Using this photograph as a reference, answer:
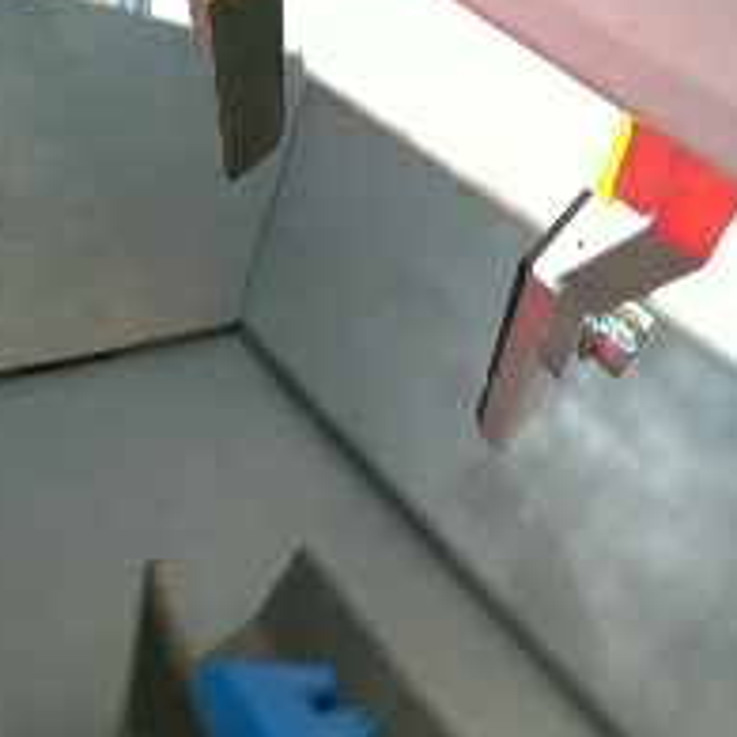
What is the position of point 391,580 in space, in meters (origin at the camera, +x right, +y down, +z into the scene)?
(0.014, 0.103, 0.382)

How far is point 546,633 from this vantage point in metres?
0.377

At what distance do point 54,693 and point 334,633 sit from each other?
0.431 feet

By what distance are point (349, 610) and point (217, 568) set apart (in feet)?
0.281

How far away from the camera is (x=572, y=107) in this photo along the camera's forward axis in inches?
21.74

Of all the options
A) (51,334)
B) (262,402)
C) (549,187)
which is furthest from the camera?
(549,187)

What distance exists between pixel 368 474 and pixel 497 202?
20.6cm

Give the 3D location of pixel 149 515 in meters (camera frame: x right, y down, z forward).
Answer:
(-0.131, 0.066, 0.343)

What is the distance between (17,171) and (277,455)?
0.764 feet

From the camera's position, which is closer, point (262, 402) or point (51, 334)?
point (51, 334)

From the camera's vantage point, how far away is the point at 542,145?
573 mm

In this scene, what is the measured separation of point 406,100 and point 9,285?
415 millimetres

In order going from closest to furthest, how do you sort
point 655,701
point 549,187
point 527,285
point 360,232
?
point 527,285 → point 655,701 → point 360,232 → point 549,187

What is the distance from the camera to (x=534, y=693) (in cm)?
36.0

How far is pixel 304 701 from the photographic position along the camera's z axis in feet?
0.779

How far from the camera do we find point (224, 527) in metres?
0.359

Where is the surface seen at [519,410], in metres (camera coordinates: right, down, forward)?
(0.030, 0.006, 0.120)

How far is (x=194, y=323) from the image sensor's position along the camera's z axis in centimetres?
48.1

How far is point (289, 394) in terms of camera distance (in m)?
0.485

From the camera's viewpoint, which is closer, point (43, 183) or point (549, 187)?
point (43, 183)

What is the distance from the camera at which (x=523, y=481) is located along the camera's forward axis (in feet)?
1.359

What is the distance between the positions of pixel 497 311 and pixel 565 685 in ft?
0.675

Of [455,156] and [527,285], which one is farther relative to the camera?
[455,156]
